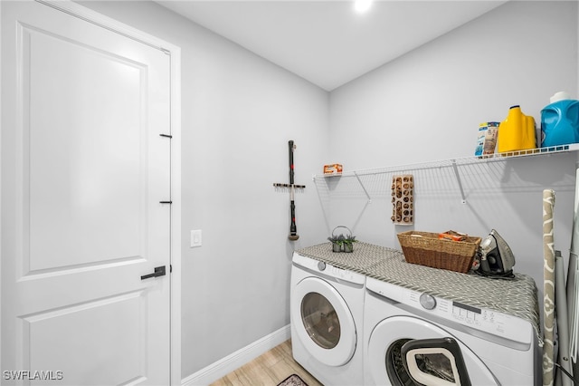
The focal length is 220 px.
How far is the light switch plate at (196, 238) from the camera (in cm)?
157.8
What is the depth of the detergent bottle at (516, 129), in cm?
122.5
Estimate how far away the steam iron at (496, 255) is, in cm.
123.6
